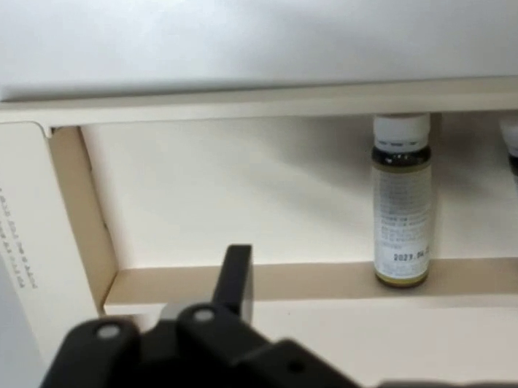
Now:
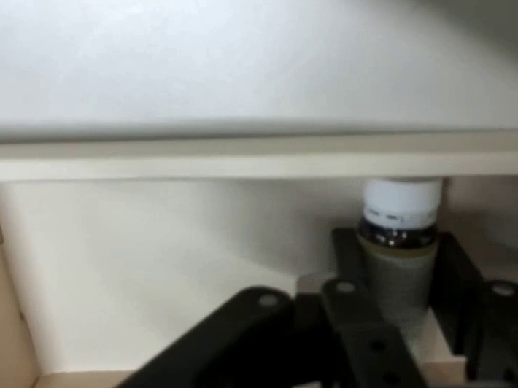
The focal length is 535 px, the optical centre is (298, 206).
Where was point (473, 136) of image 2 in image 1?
[432, 83]
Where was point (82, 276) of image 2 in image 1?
[148, 194]
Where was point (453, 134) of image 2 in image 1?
[418, 82]
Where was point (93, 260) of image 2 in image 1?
[155, 182]
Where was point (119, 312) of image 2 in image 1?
[175, 221]
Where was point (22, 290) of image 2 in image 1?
[105, 206]
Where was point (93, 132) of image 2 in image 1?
[154, 87]
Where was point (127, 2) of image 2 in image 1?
out of view
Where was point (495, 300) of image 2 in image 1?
on the gripper
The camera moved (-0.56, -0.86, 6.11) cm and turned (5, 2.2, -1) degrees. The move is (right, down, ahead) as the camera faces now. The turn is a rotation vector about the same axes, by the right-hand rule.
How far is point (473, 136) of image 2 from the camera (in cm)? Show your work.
Match in image 1: (432, 83)
Lens distortion: small
Corrected for the turn = (432, 83) rotated by (-5, -2.2, 1) degrees = (410, 134)
Shift in x = 410 - 473 = -63 px
Pixels from centre = 410 - 298 = 112 px
Depth = (focal length * move right - pixels from centre * move ahead) / shift = (535 * (-0.56) - 112 * 6.11) / (-63) = (-299.6 - 684.32) / (-63) = -983.92 / (-63) = 15.6 cm
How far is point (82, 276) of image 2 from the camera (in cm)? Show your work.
Match in image 1: (148, 194)
Lens distortion: small
Corrected for the turn = (148, 194) rotated by (-5, -2.2, 1) degrees = (125, 238)
Shift in x = 125 - 82 = 43 px
Pixels from centre = 125 - 298 = -173 px
Depth = (focal length * move right - pixels from centre * move ahead) / shift = (535 * (-0.56) - (-173) * 6.11) / 43 = (-299.6 - (-1057.03)) / 43 = 757.43 / 43 = 17.6 cm
